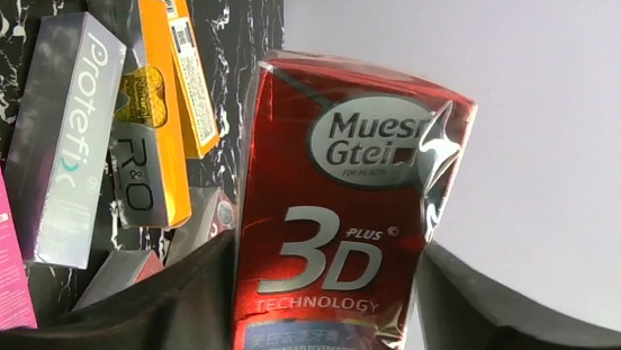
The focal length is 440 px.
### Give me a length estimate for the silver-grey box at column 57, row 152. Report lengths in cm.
about 16.6 centimeters

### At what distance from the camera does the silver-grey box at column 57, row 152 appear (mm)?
about 269 millimeters

